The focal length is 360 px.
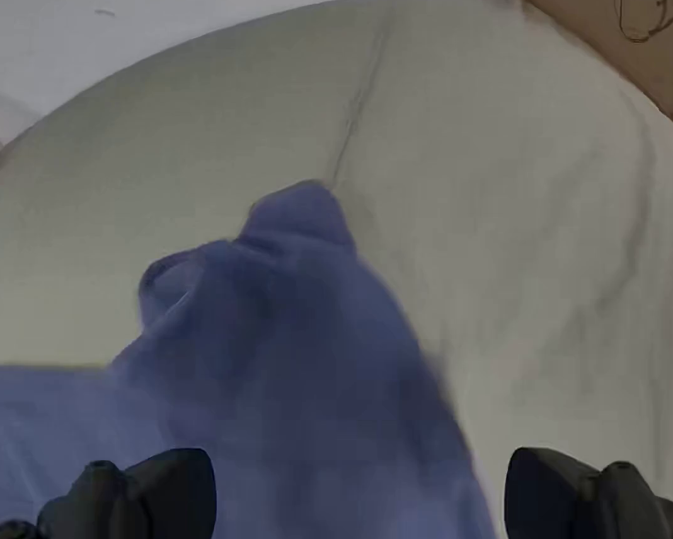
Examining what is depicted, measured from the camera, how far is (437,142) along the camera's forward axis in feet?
0.91

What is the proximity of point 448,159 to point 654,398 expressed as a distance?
219 mm

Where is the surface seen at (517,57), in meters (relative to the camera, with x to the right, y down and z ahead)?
(0.219, -0.270, 0.361)

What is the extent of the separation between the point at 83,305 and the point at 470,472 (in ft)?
1.01

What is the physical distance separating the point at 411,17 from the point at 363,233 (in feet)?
1.55

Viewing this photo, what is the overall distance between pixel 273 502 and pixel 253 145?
0.965ft

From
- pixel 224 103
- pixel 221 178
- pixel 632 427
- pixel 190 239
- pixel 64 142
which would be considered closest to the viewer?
pixel 632 427

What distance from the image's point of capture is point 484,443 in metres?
0.15

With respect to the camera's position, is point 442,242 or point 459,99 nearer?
point 442,242

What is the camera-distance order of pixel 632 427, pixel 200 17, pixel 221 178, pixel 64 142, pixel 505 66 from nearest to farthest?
pixel 632 427
pixel 221 178
pixel 505 66
pixel 64 142
pixel 200 17

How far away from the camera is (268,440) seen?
164 mm

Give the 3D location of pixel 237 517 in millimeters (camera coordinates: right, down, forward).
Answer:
(-52, 123, 147)

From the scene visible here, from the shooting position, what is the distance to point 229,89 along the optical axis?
422 mm

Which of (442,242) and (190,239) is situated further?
(190,239)

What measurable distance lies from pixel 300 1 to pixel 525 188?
71.2 centimetres

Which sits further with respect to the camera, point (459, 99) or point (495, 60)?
point (495, 60)

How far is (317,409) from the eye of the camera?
168mm

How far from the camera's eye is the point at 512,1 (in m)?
0.52

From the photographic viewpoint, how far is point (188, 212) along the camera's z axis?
287mm

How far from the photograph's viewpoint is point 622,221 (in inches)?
7.95

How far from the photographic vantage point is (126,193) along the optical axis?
33.3cm

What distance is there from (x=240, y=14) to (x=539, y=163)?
748mm

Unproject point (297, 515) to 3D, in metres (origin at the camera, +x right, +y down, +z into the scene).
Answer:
(-0.020, 0.116, 0.143)
